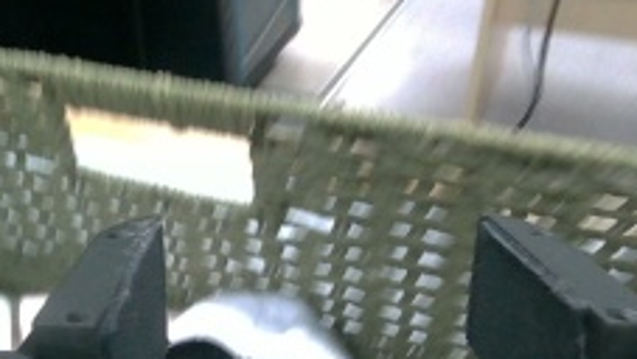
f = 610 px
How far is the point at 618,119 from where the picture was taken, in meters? Approximately 1.784 m.
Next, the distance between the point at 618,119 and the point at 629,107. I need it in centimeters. 7.5 cm or so.
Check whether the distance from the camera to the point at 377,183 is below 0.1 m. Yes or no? no
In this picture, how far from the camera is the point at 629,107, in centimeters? 182.7 cm, roughly.
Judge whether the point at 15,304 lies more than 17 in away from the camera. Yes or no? no
